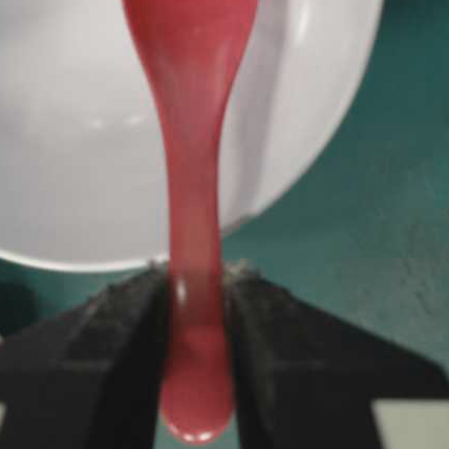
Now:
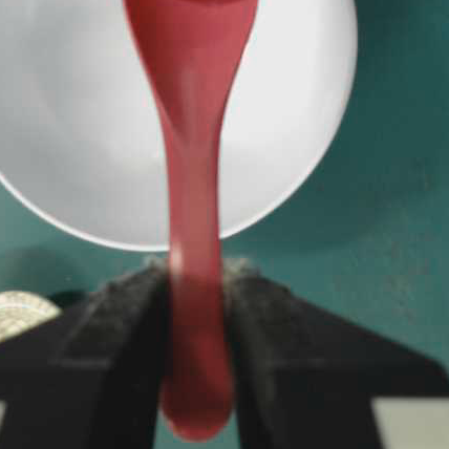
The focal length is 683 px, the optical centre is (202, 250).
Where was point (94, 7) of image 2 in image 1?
out of view
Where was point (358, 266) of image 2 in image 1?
[366, 251]
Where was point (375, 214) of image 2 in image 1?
[390, 185]
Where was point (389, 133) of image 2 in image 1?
[414, 77]
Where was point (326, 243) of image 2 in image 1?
[326, 222]
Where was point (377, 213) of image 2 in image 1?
[393, 183]
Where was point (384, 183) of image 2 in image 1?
[404, 143]
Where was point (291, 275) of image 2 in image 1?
[280, 262]
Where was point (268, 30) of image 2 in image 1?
out of view
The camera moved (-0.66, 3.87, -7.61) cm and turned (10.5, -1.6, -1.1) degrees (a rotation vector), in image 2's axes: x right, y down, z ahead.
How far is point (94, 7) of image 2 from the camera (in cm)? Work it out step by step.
In image 1: out of view, so can't triangulate
Depth by eye ≈ 30.3 cm
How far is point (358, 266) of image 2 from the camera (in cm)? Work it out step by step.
In image 1: (366, 251)
Lens distortion: small
Without the rotation = (366, 251) rotated by (-10.5, 1.6, 1.1) degrees = (388, 382)
Parallax in y = 382 - 266 = 116 px
Pixels from centre = 382 - 250 = 132 px
Depth = (focal length · move down - pixels from centre · move ahead) / parallax = (683 · 3.87 - 132 · (-7.61)) / 116 = (2643.21 - (-1004.52)) / 116 = 3647.73 / 116 = 31.4 cm
